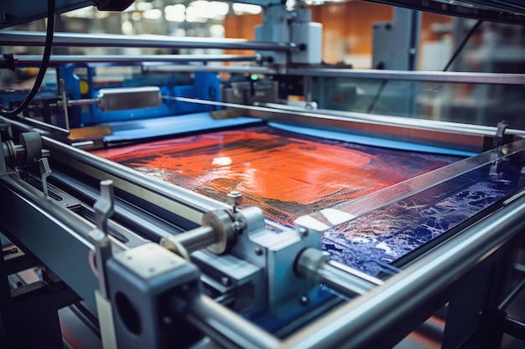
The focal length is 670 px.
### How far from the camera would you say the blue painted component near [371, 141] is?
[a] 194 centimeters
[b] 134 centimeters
a

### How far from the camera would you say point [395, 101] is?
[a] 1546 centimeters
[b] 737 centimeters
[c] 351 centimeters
c

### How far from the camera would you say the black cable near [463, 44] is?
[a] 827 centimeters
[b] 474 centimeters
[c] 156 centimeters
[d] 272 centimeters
d

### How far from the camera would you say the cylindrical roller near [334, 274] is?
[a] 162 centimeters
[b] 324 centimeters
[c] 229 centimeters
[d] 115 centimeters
d

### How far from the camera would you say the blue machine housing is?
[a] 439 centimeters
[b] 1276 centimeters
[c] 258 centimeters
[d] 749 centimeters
c

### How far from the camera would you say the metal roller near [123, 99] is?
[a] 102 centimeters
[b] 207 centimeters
b

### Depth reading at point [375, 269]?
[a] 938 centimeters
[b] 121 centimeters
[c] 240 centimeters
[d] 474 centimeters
b

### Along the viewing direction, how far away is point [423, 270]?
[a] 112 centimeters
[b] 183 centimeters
a

